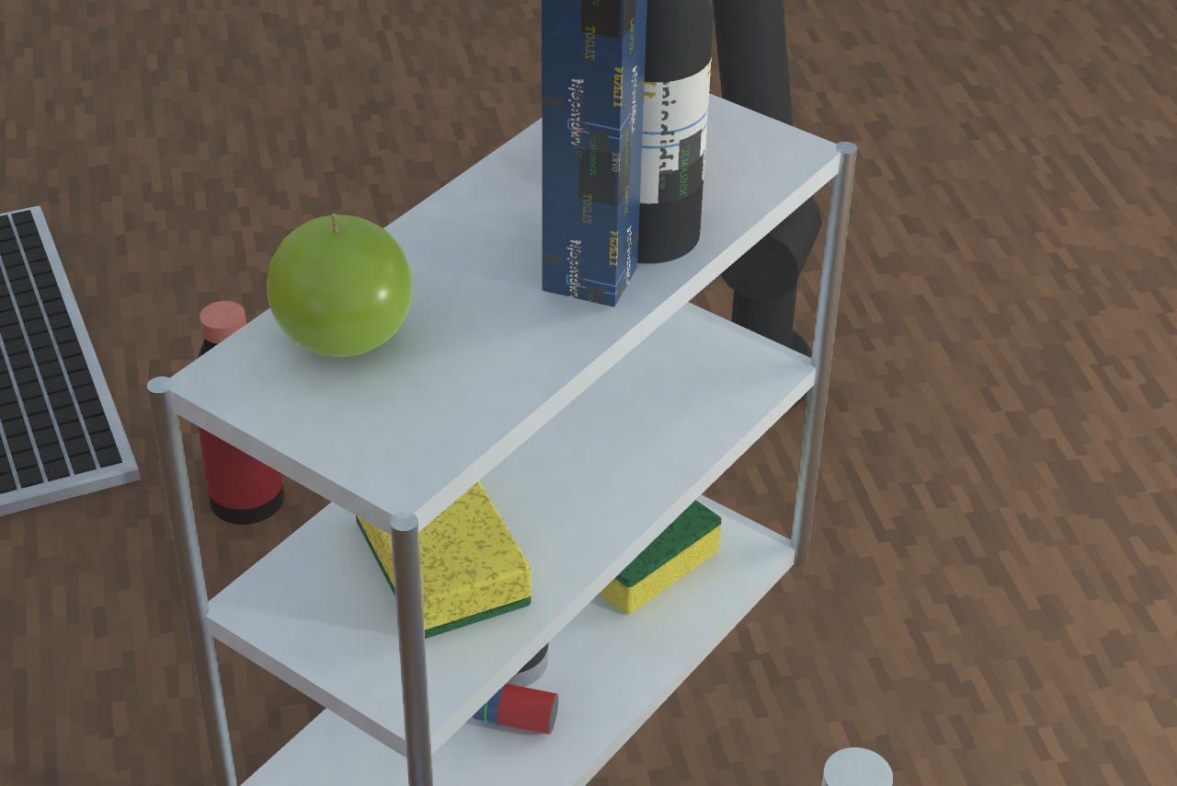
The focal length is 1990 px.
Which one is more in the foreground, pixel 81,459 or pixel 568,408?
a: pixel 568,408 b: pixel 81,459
a: pixel 568,408
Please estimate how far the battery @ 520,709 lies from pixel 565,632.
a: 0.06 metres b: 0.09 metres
b: 0.09 metres
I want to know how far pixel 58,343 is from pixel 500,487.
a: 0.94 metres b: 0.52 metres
b: 0.52 metres
